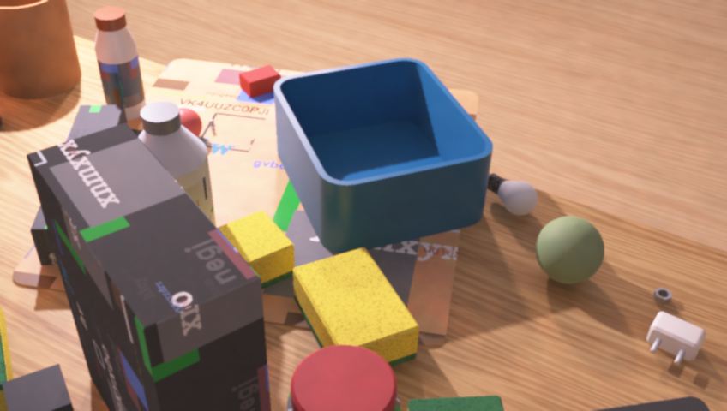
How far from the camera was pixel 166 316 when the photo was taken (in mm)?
386

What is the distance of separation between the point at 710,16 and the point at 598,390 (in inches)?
86.92

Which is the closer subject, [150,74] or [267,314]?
[267,314]

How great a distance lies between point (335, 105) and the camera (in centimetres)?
84.6

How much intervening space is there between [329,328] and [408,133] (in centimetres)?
31.9

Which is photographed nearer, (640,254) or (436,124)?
(640,254)

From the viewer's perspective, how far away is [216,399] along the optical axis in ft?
1.441

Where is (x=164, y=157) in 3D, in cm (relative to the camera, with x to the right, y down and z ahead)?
(-15.6, -3.7, 64.5)

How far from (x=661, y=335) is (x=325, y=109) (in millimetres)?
394

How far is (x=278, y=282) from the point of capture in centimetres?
69.2

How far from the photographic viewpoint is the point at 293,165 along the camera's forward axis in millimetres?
774

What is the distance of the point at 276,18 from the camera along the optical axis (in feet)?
7.988

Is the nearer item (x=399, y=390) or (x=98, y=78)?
(x=399, y=390)

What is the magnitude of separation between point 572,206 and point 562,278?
12.5cm

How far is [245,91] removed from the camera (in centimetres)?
92.5

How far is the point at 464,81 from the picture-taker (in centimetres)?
217.1

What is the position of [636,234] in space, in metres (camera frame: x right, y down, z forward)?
(0.251, 0.026, 0.756)
